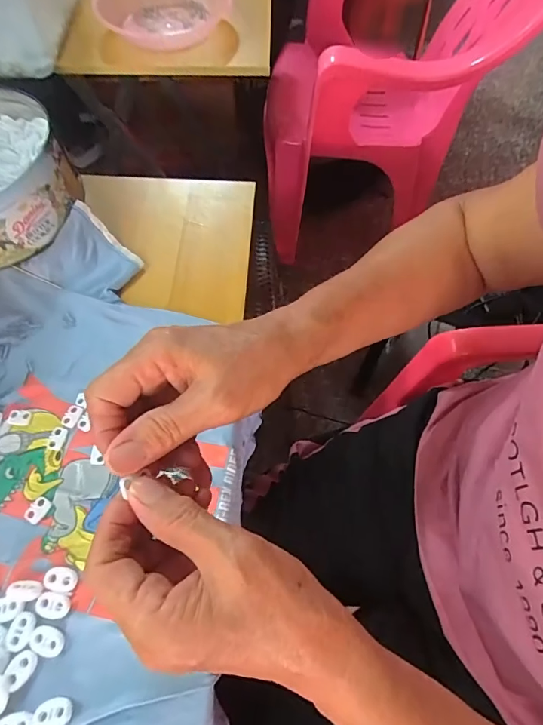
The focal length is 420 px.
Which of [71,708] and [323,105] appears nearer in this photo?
[71,708]

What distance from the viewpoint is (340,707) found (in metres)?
0.194

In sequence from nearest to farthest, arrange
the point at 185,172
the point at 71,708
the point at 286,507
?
the point at 71,708 < the point at 286,507 < the point at 185,172

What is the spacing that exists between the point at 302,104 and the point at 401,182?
0.276 meters

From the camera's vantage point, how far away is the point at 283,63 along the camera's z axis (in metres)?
0.902

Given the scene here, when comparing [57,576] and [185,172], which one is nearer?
[57,576]

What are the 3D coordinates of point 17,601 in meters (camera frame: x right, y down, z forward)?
(-0.173, 0.162, 0.291)

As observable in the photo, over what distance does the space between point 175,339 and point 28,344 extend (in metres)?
0.231

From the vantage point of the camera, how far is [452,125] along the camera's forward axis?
81.7 centimetres

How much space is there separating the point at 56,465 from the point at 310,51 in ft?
3.315

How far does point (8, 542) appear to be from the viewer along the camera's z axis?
0.312 meters

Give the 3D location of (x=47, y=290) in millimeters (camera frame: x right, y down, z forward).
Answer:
(-217, -70, 407)

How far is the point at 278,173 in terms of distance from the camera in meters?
0.954

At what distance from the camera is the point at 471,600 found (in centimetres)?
29.7

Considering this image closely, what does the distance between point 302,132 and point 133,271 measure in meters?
0.686

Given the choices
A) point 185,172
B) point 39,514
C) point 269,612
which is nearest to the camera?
point 269,612

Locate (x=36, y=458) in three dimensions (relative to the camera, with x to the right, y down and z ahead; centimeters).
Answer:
(-18.9, 7.6, 33.9)

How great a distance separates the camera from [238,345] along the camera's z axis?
229 mm

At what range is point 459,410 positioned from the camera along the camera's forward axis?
0.420 meters

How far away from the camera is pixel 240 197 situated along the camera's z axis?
47.7cm

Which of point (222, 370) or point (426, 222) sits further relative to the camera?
point (426, 222)

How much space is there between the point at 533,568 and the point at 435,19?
5.402 ft

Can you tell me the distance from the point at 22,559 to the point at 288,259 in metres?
0.881
